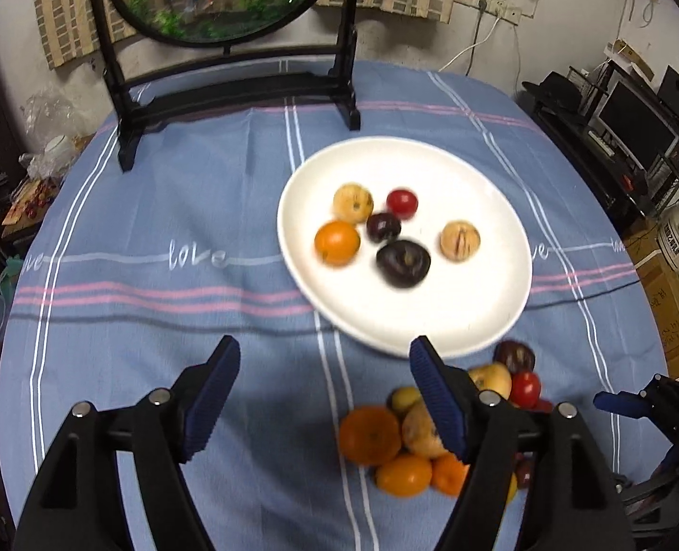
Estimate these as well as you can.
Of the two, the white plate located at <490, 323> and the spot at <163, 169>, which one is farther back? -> The spot at <163, 169> is the more distant one.
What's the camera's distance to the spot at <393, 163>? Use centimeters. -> About 31.9 centimeters.
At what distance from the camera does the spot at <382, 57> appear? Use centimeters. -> Depth: 86.5 centimeters.
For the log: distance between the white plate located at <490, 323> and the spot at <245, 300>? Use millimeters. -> Roughly 210 millimeters in a straight line.
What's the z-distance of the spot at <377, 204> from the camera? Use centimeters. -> About 29.6 centimeters from the camera.
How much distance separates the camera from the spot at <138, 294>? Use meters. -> That's 0.220 meters.
